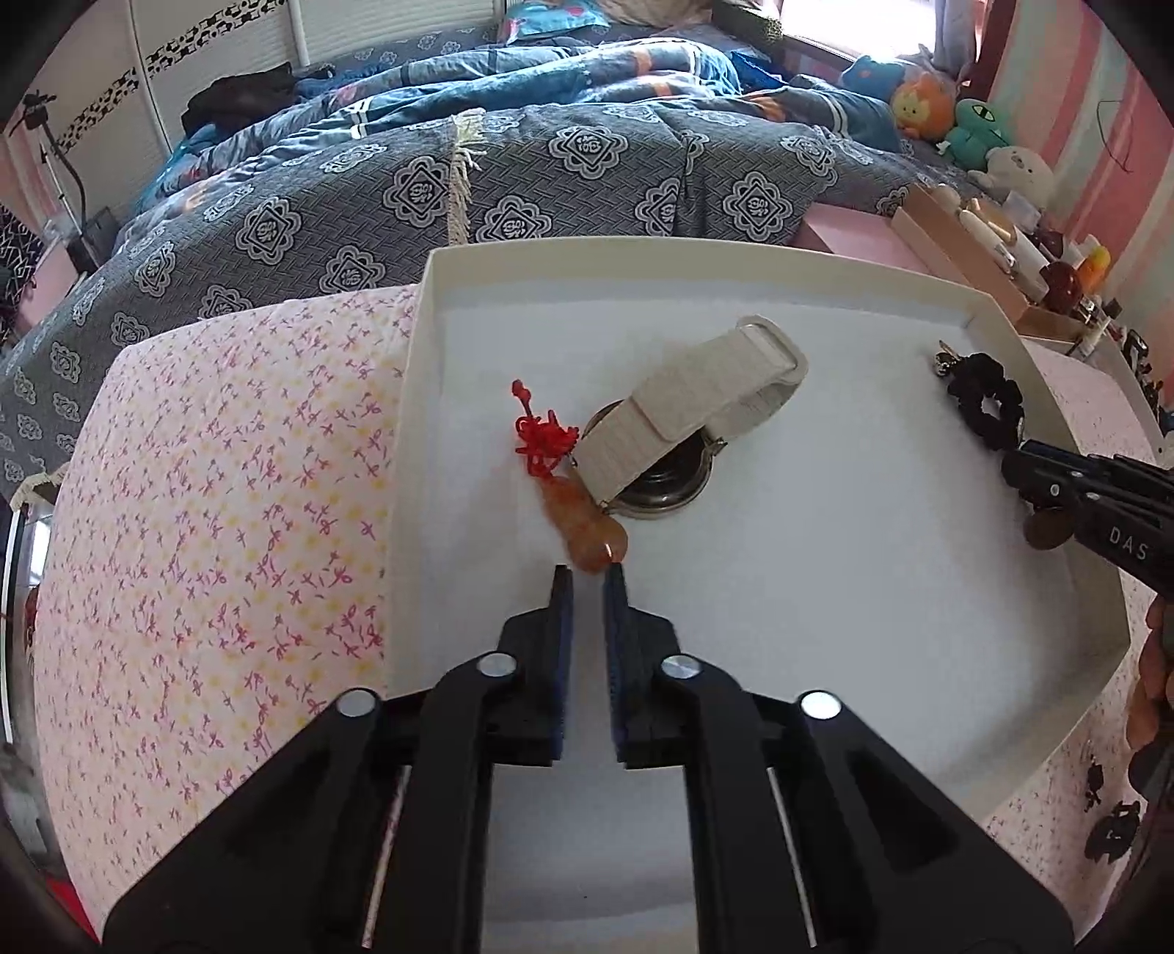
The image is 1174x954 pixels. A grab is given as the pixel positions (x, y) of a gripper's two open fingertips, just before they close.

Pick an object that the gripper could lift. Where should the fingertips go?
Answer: [[624, 364], [727, 536]]

